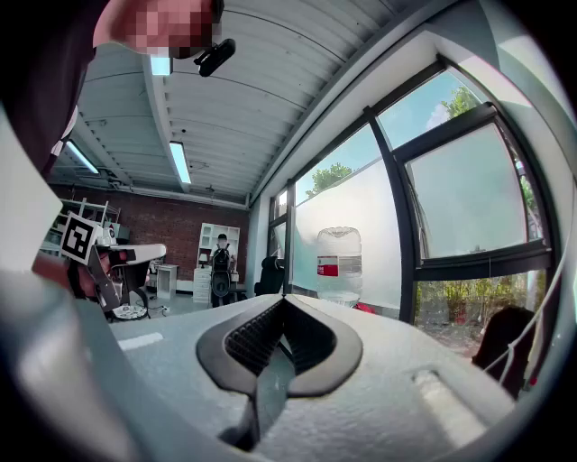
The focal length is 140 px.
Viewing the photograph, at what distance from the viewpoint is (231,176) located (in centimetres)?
279.4

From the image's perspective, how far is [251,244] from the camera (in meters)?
3.200

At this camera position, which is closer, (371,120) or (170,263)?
(371,120)

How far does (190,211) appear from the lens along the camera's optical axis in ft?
10.500

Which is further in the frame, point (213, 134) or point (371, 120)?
point (213, 134)

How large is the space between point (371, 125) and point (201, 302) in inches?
155.87

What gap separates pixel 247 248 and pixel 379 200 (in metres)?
3.292

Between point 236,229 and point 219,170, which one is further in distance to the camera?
point 236,229

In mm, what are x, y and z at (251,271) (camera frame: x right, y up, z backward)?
(-852, -1013, -3016)

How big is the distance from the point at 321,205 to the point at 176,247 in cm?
360.7

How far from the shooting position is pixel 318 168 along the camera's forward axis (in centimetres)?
178.4

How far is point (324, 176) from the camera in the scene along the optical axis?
1.665 m

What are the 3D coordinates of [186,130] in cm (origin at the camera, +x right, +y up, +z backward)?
(-151.3, 144.6, -148.5)

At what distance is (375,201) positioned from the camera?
100.4cm

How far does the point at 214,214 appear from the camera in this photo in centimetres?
346.5

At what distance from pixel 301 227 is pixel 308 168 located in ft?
2.990

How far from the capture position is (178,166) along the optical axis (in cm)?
180.5

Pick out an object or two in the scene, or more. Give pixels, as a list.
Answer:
- backpack [218,265]
